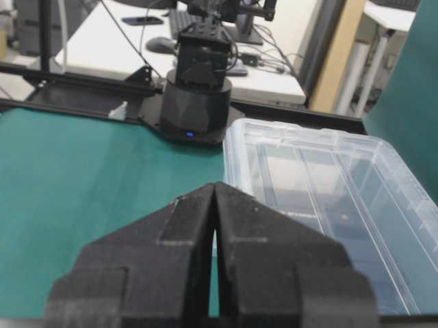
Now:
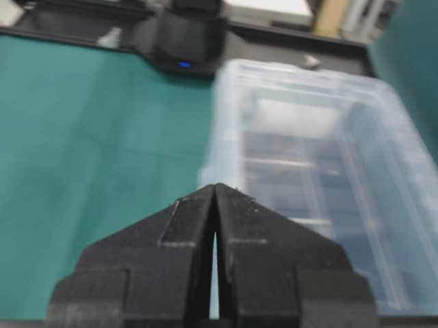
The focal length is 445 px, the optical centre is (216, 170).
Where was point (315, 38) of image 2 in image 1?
[312, 113]
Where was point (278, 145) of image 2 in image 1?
[286, 199]
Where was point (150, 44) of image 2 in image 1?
[157, 117]
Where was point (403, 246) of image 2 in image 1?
[420, 293]
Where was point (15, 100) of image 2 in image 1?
[26, 164]
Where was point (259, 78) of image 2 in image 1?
[265, 134]
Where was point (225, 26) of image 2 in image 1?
[228, 100]
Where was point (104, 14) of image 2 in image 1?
[113, 92]
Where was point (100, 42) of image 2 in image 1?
[110, 114]
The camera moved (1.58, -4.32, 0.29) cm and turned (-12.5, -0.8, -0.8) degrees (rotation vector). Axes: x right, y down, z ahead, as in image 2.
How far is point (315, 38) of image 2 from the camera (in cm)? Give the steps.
In image 1: (312, 113)
Lens distortion: small
Without the rotation = (312, 113) rotated by (12.5, 0.8, 0.8) degrees = (325, 11)
Parallax in y = 11 - 38 = -27 px
Pixels from centre = 11 - 170 = -159 px
Depth = (focal length × move down - pixels from centre × move ahead) / parallax = (445 × (-4.32) - (-159) × 0.29) / (-27) = (-1922.4 - (-46.11)) / (-27) = -1876.29 / (-27) = 69.5 cm
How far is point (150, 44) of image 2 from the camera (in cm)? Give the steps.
In image 1: (157, 117)
Lens distortion: small
Without the rotation = (157, 117) rotated by (12.5, 0.8, 0.8) degrees = (162, 14)
Parallax in y = 14 - 44 = -30 px
Pixels from centre = 14 - 170 = -156 px
Depth = (focal length × move down - pixels from centre × move ahead) / parallax = (445 × (-4.32) - (-156) × 0.29) / (-30) = (-1922.4 - (-45.24)) / (-30) = -1877.16 / (-30) = 62.6 cm
